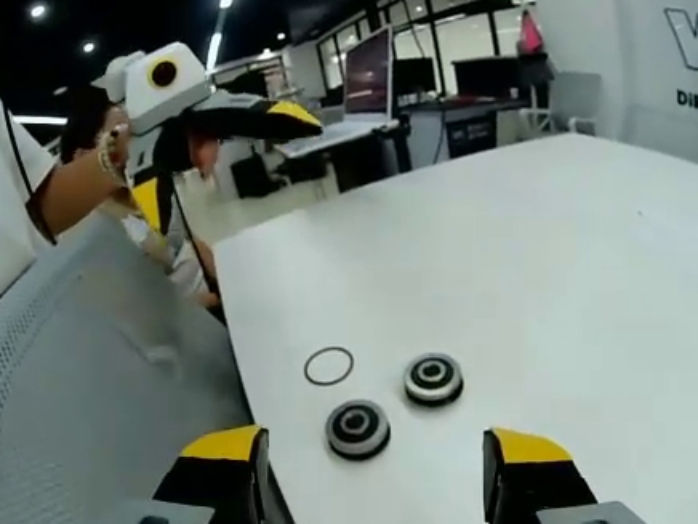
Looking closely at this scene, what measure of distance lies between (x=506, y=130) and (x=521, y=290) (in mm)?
2293

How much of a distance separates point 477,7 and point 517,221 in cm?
391.8

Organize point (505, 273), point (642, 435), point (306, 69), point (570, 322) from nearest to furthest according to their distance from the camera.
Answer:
1. point (642, 435)
2. point (570, 322)
3. point (505, 273)
4. point (306, 69)

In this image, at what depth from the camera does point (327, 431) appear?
0.672 ft

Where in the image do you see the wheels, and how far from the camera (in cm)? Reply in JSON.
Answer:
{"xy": [357, 428], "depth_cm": 20.0}

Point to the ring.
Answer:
(327, 364)

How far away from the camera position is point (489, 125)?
212.2 centimetres

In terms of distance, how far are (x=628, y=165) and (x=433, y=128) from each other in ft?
5.440

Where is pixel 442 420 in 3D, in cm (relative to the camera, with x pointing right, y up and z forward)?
(6.3, -11.0, 20.9)

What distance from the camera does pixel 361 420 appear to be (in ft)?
0.673

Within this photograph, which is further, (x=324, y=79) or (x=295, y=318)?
(x=324, y=79)

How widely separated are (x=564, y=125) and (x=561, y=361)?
2.472m

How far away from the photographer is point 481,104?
2019mm

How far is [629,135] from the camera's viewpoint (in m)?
0.844

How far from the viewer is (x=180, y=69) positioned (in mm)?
224

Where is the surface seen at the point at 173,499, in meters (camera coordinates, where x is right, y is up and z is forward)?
(-0.044, -0.057, 0.059)

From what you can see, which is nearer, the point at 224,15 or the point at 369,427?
the point at 369,427

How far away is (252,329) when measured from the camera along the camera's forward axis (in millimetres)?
353

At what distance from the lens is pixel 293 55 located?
16.293ft
